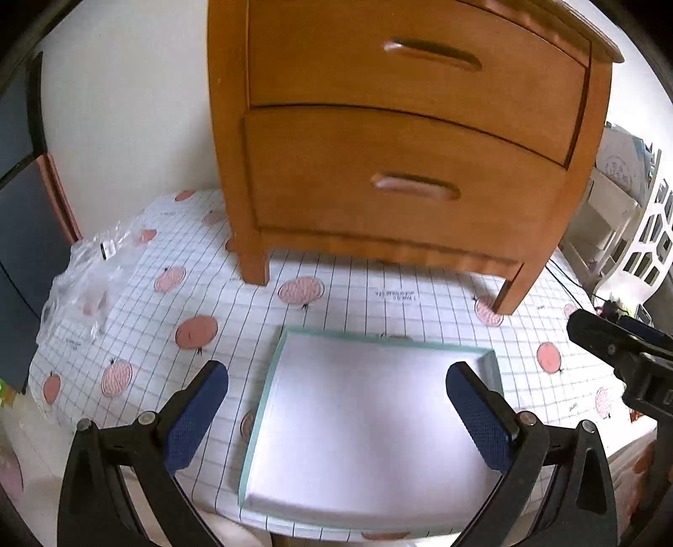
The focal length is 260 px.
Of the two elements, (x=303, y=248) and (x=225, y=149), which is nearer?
(x=225, y=149)

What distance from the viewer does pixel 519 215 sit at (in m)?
0.254

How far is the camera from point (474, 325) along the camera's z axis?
379mm

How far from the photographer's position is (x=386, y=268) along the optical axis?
0.463 metres

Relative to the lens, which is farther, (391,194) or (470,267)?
(470,267)

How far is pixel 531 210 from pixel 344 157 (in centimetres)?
24.2

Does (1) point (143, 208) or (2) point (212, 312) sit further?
(1) point (143, 208)

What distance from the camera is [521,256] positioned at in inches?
11.72

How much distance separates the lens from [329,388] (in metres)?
0.303

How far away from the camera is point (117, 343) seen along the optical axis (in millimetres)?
314

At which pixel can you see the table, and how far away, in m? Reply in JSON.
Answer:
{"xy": [139, 337], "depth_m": 0.330}

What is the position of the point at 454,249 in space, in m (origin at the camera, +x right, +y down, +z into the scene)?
(0.161, -0.053, 0.319)

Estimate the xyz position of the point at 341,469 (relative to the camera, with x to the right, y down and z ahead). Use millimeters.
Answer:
(7, 198, 233)

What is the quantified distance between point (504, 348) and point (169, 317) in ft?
1.807

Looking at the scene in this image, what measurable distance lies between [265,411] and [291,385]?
0.158ft

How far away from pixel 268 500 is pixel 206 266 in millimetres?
406

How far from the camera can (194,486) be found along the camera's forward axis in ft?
0.651

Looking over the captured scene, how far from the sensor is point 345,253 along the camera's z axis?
352mm
